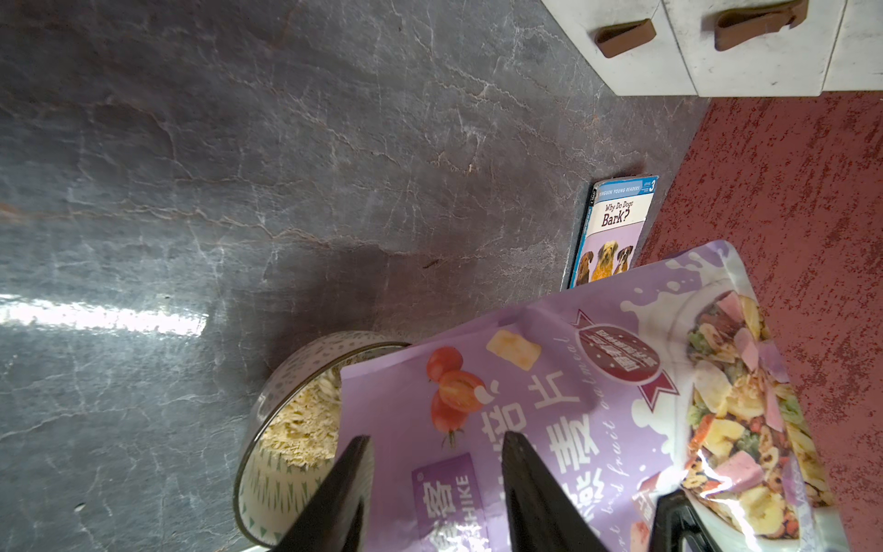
You're trying to reach the round breakfast bowl at column 274, row 487. Move left or right? Reply in plain English.
The answer is left.

Estimate how much forward motion is left before the fingertips come level with the round breakfast bowl at column 274, row 487. Reply in plain English.
0.038 meters ahead.

